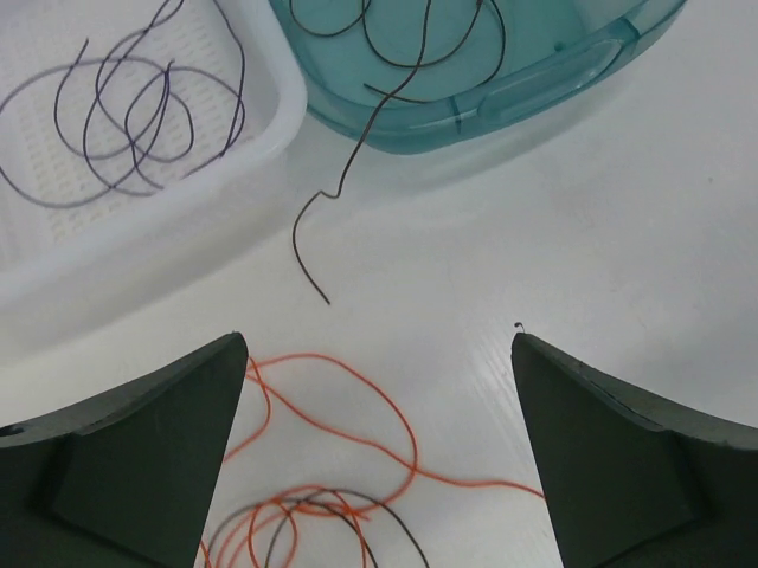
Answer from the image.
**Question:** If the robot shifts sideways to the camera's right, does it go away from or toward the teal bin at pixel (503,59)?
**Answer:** Toward.

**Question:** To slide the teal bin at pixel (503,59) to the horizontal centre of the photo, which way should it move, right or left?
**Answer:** Left.

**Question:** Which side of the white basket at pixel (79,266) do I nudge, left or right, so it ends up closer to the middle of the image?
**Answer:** Left.

